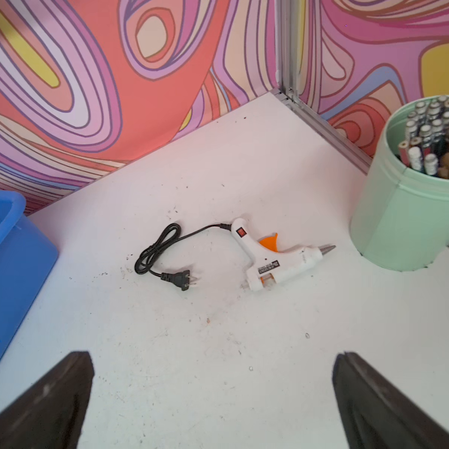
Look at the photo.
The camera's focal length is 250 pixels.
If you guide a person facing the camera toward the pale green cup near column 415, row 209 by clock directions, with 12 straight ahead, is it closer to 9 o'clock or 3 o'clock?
9 o'clock

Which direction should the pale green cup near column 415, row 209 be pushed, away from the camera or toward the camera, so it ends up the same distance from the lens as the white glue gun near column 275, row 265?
away from the camera

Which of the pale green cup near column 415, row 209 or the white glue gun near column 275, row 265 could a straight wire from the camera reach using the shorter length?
the pale green cup

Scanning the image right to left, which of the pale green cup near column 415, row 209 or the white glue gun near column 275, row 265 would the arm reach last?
the white glue gun

